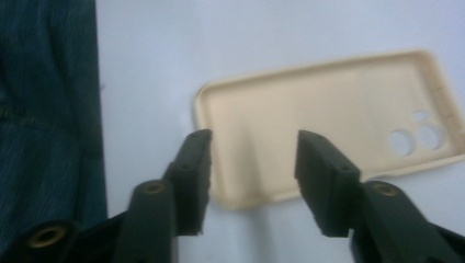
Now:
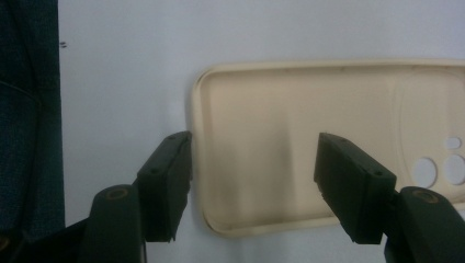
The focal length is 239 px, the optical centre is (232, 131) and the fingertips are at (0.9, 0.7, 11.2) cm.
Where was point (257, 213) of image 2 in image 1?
[257, 190]
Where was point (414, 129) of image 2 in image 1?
[380, 110]
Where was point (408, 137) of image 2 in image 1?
[377, 116]
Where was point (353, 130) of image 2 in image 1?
[328, 119]
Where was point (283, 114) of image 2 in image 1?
[268, 114]
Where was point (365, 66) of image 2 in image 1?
[327, 67]
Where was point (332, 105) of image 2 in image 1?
[306, 101]
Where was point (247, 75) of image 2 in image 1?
[235, 86]
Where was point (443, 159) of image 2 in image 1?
[414, 130]
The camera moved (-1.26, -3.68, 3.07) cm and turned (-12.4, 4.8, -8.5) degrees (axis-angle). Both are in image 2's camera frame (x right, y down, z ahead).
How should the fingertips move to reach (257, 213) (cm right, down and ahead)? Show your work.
In image 1: (257, 190)
Lens distortion: small
Corrected for the turn = (257, 190) rotated by (12.4, -4.8, 8.5) degrees = (232, 139)
Parallax in y = 139 − 213 = -74 px
Pixels from centre = 139 − 131 = 8 px
Depth = (focal length × move down − pixels from centre × move ahead) / parallax = (239 × (-3.68) − 8 × 3.07) / (-74) = (-879.52 − 24.56) / (-74) = -904.08 / (-74) = 12.2 cm
Right of the camera = (x − centre x) × depth / focal length = (257 − 232) × 12.2 / 239 = 1.3 cm
Down from the camera = (y − centre y) × depth / focal length = (213 − 131) × 12.2 / 239 = 4.2 cm
Offset = (right, down, depth) − fingertips = (1.3, 4.2, 12.2) − (0.9, 0.7, 11.2) = (0.4, 3.5, 1.0) cm
Would the fingertips close on that exact spot? no
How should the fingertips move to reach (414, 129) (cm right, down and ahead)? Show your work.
In image 1: (380, 110)
Lens distortion: small
Corrected for the turn = (380, 110) rotated by (12.4, -4.8, 8.5) degrees = (363, 79)
Parallax in x = 363 − 414 = -51 px
Pixels from centre = 363 − 232 = 131 px
Depth = (focal length × move right − pixels from centre × move ahead) / parallax = (239 × (-1.26) − 131 × 3.07) / (-51) = (-301.14 − 402.17) / (-51) = -703.31 / (-51) = 13.8 cm
Right of the camera = (x − centre x) × depth / focal length = (414 − 232) × 13.8 / 239 = 10.5 cm
Down from the camera = (y − centre y) × depth / focal length = (129 − 131) × 13.8 / 239 = -0.1 cm
Offset = (right, down, depth) − fingertips = (10.5, -0.1, 13.8) − (0.9, 0.7, 11.2) = (9.6, -0.8, 2.6) cm
Would the fingertips close on that exact spot? no
